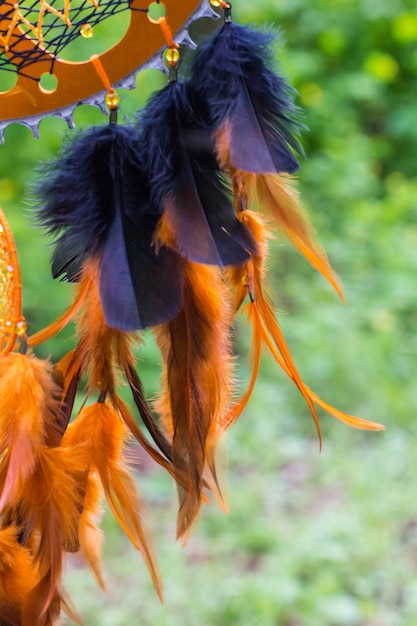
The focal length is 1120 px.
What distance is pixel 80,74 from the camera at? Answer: 0.468 m or so.
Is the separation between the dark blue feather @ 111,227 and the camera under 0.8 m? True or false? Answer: True
